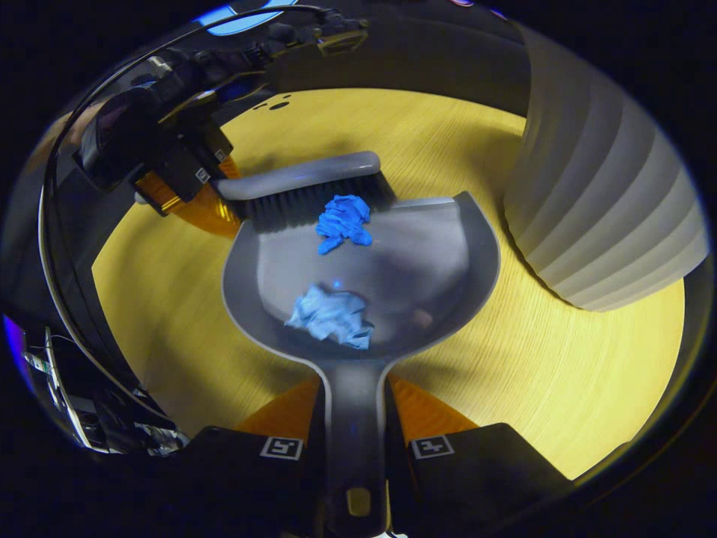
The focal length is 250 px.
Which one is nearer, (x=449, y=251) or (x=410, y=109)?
(x=449, y=251)

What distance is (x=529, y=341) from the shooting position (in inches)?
5.15

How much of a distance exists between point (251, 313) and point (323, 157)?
0.224 m

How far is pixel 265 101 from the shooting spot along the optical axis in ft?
1.583

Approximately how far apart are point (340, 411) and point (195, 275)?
0.224 metres

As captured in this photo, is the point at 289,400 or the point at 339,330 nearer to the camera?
the point at 289,400

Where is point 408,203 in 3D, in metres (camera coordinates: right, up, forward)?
(0.040, 0.060, 0.185)

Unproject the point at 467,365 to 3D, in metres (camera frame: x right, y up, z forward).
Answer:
(0.072, -0.071, 0.134)

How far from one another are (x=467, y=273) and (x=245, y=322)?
0.157 metres

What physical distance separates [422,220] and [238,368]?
0.205 m

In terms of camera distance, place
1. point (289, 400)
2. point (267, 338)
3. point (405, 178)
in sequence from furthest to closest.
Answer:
1. point (405, 178)
2. point (267, 338)
3. point (289, 400)

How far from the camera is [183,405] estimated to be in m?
0.153

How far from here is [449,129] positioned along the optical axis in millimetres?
258

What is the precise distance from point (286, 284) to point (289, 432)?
0.127 m

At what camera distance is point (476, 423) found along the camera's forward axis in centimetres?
11.2

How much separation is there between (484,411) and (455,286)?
10.3cm

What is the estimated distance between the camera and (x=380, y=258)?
0.584ft

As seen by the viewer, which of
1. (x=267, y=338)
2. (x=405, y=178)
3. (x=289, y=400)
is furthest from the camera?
(x=405, y=178)

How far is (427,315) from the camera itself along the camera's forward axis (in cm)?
15.4

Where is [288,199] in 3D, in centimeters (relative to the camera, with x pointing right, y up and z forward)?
(-5.7, 6.5, 18.4)

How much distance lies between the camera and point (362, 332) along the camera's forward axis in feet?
0.510

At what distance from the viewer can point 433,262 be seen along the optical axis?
0.170 meters
